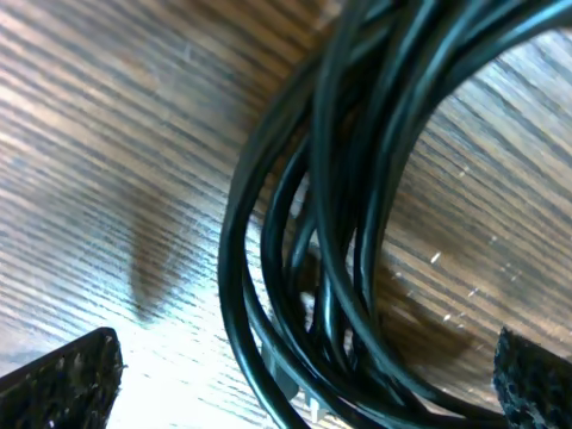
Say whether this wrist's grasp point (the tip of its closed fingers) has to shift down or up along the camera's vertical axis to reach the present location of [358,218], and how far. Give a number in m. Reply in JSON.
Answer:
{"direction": "up", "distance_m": 0.033}

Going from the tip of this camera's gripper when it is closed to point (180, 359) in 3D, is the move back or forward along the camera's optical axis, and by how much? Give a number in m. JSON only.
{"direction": "forward", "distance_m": 0.019}

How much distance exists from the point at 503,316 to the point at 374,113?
0.225 ft

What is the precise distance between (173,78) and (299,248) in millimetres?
47

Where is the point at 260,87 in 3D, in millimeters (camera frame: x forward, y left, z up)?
(81, 5, 26)

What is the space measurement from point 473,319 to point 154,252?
0.086 meters

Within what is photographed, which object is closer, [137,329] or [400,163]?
[400,163]

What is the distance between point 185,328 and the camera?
10.9cm

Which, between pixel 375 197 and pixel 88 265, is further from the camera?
pixel 88 265

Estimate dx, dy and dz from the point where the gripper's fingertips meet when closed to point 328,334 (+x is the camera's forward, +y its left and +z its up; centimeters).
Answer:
(0.2, -0.5, 0.4)

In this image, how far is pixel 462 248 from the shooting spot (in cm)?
9.4

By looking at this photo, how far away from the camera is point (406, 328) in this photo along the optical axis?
10.4cm

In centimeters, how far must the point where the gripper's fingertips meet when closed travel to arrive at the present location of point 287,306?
1.2

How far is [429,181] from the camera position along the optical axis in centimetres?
8.7

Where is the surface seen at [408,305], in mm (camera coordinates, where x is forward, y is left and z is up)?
(101, -33, -24)

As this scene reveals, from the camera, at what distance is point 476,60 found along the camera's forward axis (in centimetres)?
7.1

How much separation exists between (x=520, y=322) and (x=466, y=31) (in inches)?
3.08

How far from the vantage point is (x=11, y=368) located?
118 mm

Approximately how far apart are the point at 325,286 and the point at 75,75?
0.071 meters

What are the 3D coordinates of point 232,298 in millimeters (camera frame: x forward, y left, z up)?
(93, 12, -20)

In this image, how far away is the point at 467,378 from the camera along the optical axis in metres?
0.111

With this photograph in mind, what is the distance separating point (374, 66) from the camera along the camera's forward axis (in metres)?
0.075

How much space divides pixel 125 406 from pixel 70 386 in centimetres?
5.1

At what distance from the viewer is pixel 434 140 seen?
0.083 meters
